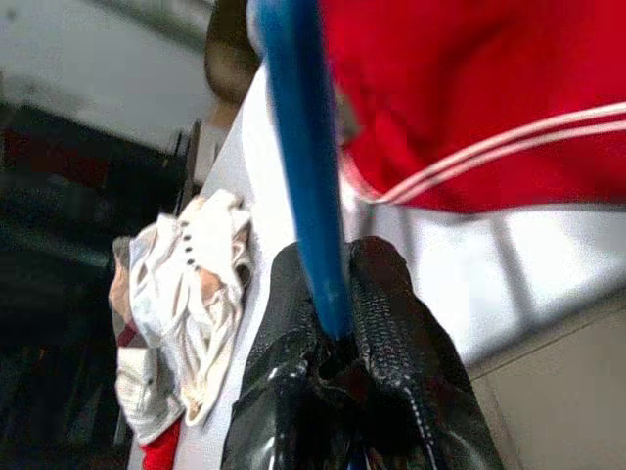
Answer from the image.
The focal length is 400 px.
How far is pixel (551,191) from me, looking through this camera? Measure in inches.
Pixel (551,191) sits about 6.7 in away.
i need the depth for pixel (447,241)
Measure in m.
0.219 m or so.
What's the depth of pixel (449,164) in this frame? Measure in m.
Close to 0.199 m.
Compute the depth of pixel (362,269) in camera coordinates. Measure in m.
0.075 m.
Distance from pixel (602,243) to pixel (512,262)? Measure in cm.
3.8 cm or so.
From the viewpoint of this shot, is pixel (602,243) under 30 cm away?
yes
